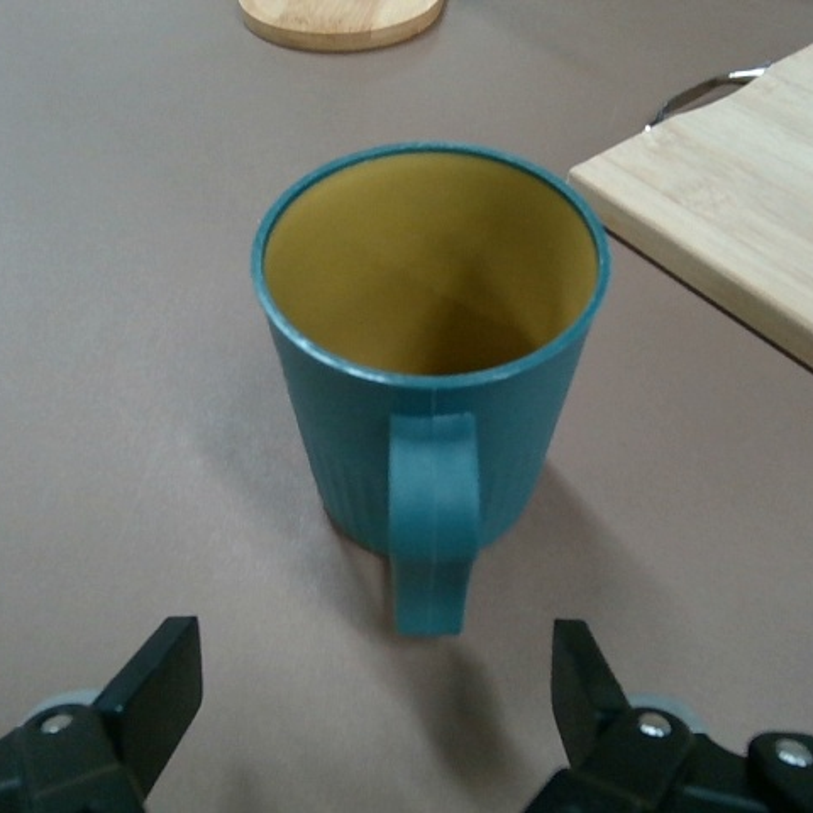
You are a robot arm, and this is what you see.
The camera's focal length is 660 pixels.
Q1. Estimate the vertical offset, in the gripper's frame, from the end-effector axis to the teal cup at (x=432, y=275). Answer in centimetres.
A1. The gripper's vertical error to the teal cup at (x=432, y=275), expressed in its own frame, is 10.2 cm up.

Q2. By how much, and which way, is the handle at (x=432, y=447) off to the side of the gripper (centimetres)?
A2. Probably 1.4 cm to the right.

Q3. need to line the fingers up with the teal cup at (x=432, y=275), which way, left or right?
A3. That's right.

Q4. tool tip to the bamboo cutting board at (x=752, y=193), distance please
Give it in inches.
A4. The fingertips are 10.4 in from the bamboo cutting board at (x=752, y=193).

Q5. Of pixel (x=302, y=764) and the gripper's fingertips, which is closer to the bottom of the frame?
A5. Pixel (x=302, y=764) is nearer the bottom of the frame than the gripper's fingertips.

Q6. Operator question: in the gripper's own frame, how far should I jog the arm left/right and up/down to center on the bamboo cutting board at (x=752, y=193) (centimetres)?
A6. The in-plane displacement from the gripper axis to the bamboo cutting board at (x=752, y=193) amounts to 16.2 cm to the right and 15.0 cm up.

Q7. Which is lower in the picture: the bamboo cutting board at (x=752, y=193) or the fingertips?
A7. In the picture, the fingertips appear lower than the bamboo cutting board at (x=752, y=193).

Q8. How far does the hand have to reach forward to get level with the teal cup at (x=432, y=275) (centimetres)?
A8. Around 5.7 cm forward.

